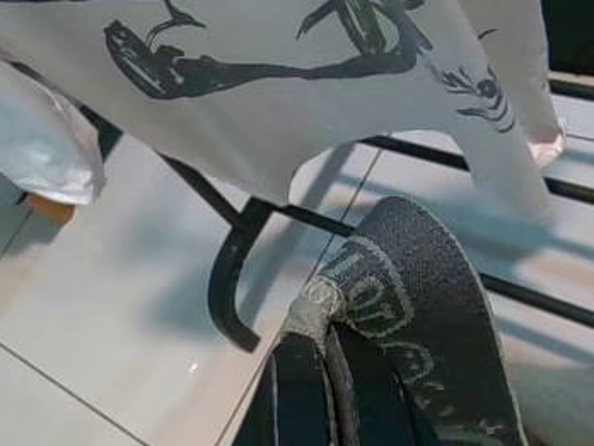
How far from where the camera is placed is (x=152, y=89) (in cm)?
48.6

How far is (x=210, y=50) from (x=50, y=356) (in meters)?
0.706

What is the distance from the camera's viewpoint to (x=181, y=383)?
2.915 feet

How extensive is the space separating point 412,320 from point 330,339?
16 mm

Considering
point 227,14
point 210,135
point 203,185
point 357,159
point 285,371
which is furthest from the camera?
point 357,159

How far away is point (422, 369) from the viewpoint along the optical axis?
0.114 meters

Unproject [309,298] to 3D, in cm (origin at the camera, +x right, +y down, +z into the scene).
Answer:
(0.2, 1.2, 11.1)

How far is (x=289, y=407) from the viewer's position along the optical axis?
0.287 feet

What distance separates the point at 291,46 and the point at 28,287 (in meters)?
0.808

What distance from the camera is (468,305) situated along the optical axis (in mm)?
111

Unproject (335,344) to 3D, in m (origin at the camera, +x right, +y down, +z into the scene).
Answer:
(0.005, 0.017, 0.099)

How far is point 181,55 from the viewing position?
45.1cm

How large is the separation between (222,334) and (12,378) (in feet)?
1.289

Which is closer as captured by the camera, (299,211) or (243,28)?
(243,28)

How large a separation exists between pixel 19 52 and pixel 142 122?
10.7cm

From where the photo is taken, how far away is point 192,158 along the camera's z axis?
1.850 feet

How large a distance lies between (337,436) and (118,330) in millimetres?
932

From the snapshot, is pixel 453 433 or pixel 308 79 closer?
pixel 453 433

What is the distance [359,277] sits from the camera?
0.111 metres

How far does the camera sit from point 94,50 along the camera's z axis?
44.8 centimetres

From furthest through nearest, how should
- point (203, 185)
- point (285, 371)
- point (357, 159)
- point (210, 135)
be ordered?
point (357, 159)
point (203, 185)
point (210, 135)
point (285, 371)

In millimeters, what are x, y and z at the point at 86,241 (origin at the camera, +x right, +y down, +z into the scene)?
(-338, 30, 1084)

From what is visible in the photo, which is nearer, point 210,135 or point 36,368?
point 210,135
